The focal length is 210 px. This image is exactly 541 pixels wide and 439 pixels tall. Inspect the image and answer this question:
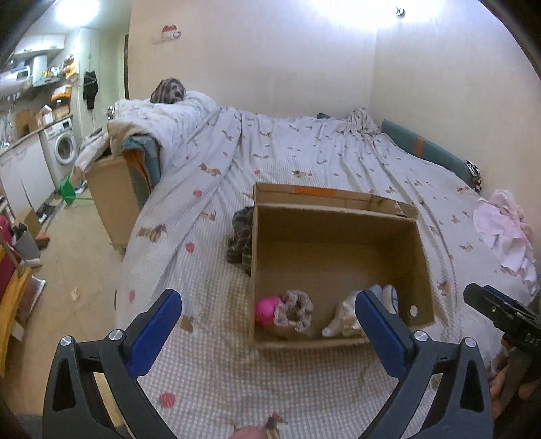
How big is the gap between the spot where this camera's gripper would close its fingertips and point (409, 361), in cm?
9.5

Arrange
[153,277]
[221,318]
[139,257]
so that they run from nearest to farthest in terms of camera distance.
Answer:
[221,318]
[153,277]
[139,257]

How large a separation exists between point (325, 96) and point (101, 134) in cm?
165.0

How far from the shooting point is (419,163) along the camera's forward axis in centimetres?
96.3

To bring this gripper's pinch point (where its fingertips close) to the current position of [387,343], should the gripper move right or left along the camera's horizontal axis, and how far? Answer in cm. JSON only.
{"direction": "right", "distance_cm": 5.0}

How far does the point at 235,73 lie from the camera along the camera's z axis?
1269mm

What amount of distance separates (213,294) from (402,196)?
2.440ft

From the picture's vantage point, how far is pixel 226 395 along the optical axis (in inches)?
8.13

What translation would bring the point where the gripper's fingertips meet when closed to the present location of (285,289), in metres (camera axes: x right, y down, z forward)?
(0.029, 0.066, 0.207)

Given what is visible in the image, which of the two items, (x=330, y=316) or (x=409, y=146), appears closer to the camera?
(x=330, y=316)

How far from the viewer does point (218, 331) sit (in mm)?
285

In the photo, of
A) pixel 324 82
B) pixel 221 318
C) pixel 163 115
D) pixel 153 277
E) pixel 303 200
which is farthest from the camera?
pixel 324 82

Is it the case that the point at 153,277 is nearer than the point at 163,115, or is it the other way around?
the point at 153,277

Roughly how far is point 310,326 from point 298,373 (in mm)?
84

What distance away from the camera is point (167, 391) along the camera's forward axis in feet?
0.641

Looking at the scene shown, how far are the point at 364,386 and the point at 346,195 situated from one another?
0.411 meters

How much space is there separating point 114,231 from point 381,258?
107.7 cm

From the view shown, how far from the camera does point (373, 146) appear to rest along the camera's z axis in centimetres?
116.6

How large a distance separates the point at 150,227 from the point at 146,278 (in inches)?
5.25

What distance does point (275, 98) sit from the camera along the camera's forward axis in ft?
4.777

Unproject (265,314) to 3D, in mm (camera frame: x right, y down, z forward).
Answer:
(-4, 120, 279)

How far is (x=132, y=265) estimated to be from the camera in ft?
1.220

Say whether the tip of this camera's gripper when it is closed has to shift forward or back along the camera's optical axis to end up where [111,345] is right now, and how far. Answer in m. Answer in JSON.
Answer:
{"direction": "back", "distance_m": 0.078}

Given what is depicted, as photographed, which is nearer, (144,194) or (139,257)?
(139,257)

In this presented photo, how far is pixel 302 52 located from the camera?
120.7 centimetres

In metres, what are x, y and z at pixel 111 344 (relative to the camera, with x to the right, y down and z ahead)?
(-0.060, 0.044, 0.053)

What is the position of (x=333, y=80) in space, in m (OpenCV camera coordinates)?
(0.552, -1.272, 1.378)
